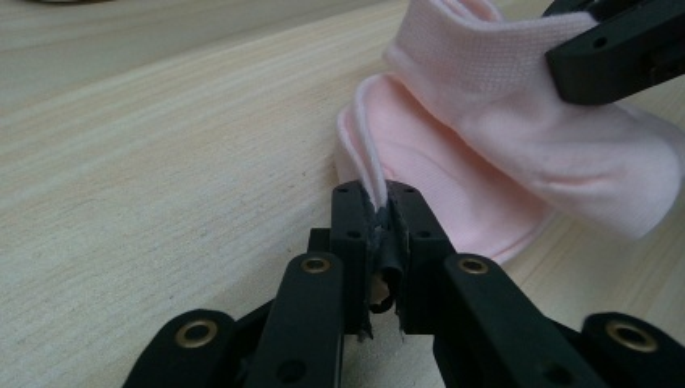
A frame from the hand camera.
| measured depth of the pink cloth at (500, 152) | 9.9 centimetres |
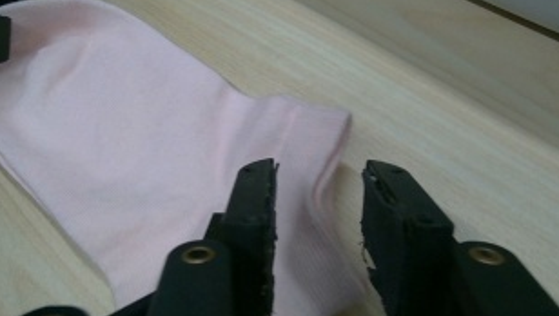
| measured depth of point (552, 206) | 12.2 centimetres |
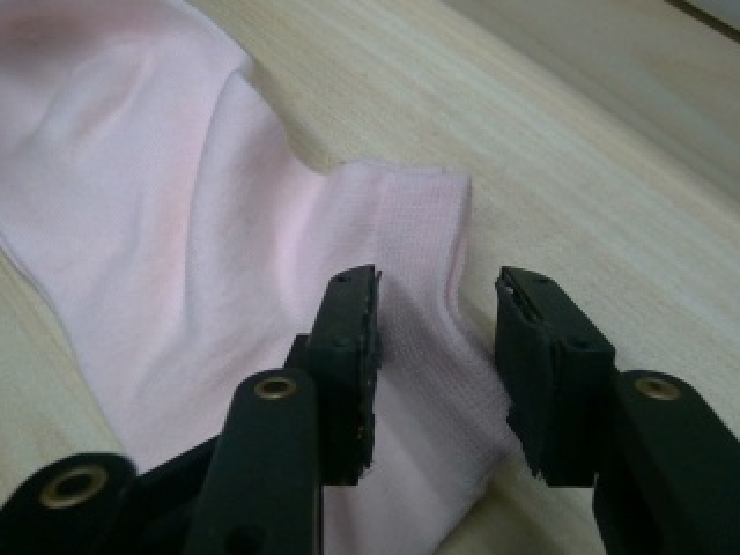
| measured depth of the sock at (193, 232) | 10.9 centimetres |
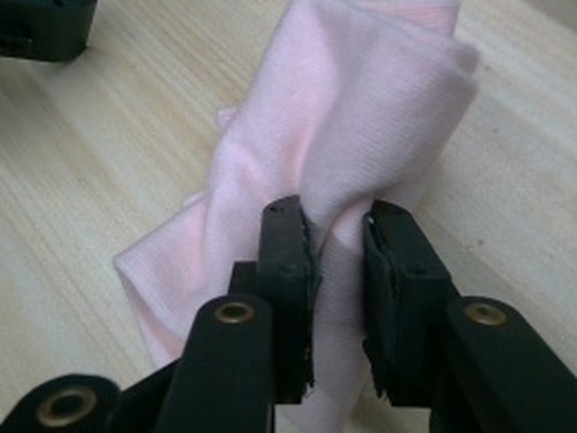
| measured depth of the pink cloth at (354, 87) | 8.5 centimetres |
